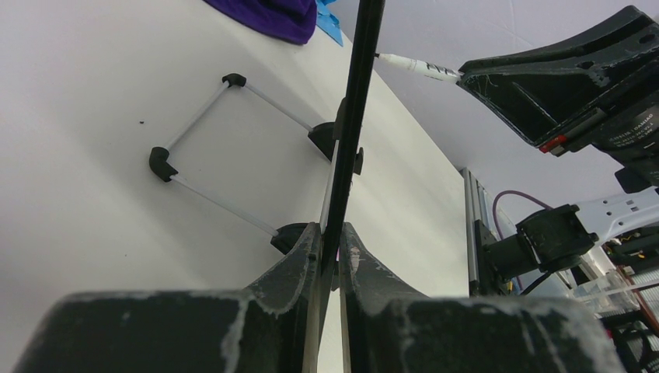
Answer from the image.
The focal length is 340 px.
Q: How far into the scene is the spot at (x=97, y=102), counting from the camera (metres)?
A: 0.216 m
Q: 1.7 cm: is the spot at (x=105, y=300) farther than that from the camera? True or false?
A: true
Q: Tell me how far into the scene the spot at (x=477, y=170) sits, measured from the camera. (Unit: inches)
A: 31.8 in
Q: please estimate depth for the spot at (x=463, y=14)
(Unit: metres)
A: 0.659 m
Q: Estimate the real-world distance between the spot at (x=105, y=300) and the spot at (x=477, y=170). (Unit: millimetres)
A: 857 mm
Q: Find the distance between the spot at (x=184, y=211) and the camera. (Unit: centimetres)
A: 22.0 cm
